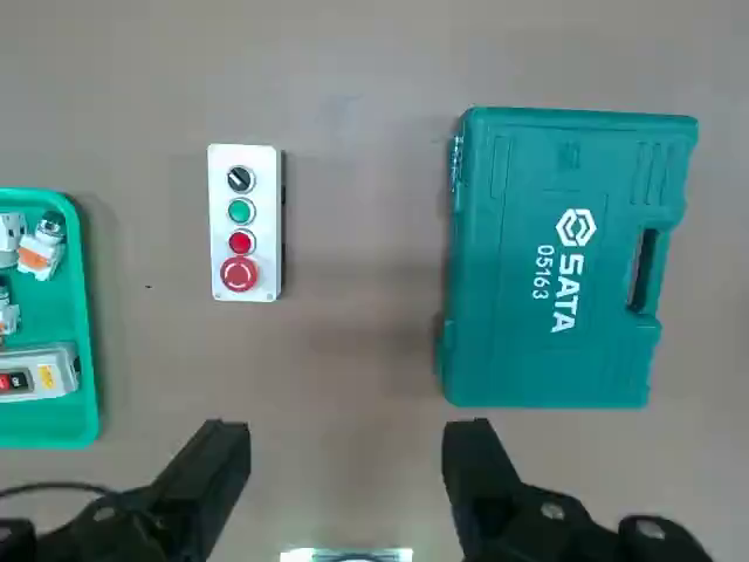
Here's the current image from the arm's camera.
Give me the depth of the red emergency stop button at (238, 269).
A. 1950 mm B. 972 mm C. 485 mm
C
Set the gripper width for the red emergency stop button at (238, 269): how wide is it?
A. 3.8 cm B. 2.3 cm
A
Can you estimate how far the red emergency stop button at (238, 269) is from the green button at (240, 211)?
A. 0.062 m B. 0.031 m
A
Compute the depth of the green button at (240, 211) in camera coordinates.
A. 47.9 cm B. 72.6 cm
A
